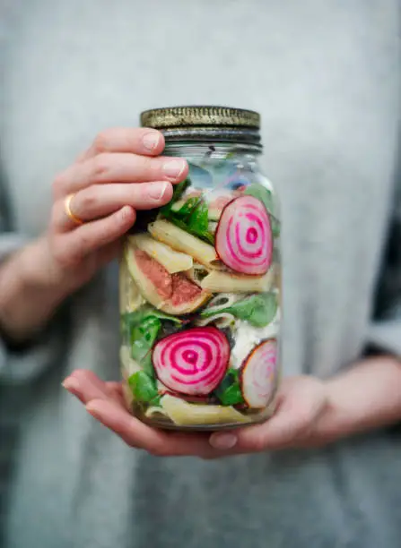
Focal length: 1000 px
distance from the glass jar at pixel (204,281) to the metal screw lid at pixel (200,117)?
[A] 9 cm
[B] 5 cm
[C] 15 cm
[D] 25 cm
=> A
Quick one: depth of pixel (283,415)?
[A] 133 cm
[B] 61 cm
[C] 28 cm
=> B
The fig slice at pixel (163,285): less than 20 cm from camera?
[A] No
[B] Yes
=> A
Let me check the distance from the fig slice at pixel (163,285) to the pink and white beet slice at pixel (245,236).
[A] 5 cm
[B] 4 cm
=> A
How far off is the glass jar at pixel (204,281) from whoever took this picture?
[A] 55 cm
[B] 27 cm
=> A
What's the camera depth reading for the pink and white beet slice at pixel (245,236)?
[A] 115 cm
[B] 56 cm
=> B
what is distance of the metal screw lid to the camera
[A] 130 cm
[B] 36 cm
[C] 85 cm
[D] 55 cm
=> D
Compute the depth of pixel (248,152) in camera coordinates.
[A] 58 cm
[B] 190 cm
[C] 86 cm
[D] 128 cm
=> A
